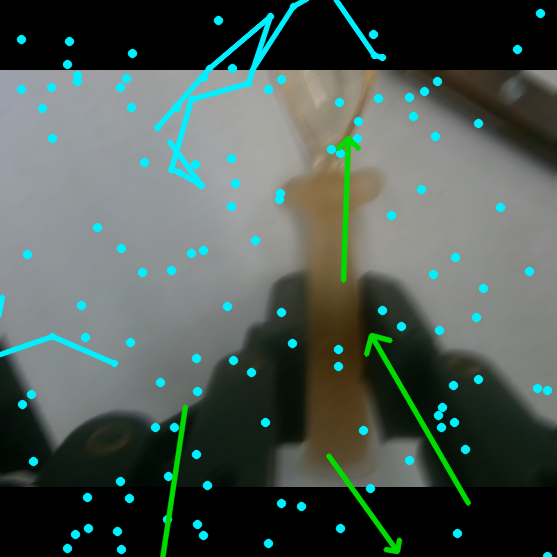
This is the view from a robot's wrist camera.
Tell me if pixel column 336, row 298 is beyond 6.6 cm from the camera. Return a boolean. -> true
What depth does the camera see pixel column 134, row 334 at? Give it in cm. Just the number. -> 11.1
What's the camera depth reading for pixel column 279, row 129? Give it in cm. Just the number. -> 10.6
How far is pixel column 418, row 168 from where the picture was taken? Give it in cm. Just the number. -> 10.8
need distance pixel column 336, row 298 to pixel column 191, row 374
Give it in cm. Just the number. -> 5.2
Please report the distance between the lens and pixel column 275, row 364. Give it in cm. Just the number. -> 6.8
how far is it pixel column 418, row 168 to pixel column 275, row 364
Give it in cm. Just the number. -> 7.5
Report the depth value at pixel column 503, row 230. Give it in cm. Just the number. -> 10.9
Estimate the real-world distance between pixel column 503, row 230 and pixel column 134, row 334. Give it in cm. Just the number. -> 11.3
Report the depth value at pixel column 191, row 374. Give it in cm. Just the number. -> 11.1
